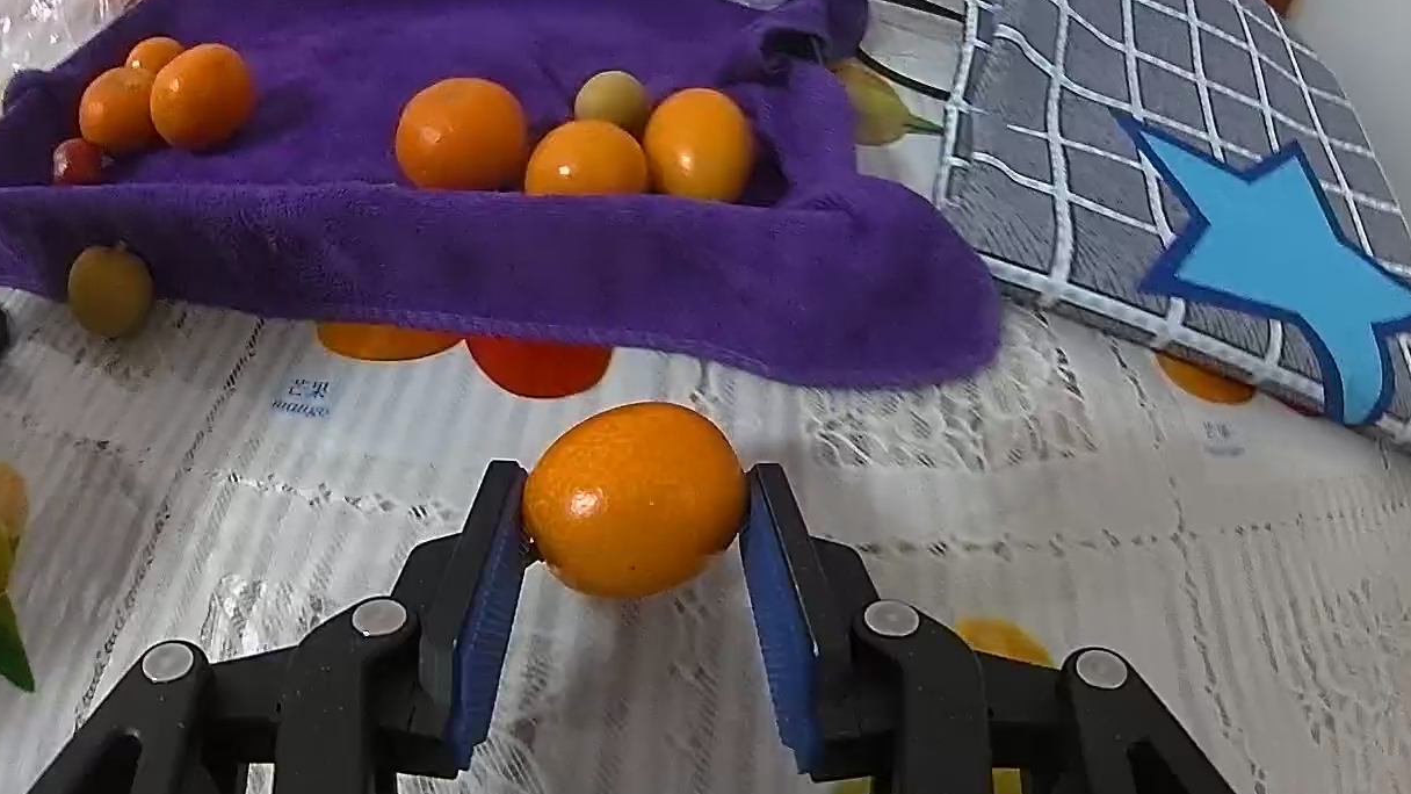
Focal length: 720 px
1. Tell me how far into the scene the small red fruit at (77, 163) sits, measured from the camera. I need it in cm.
The camera is 20.8 centimeters from the small red fruit at (77, 163).
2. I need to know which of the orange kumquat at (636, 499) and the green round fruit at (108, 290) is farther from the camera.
The green round fruit is farther.
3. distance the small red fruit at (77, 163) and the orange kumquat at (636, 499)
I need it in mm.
Around 251 millimeters, point to point.
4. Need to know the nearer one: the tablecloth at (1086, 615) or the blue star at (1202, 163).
That would be the tablecloth.
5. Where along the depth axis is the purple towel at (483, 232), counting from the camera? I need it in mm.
Roughly 159 millimeters from the viewpoint.
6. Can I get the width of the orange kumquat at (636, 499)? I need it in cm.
Looks like 3.5 centimeters.
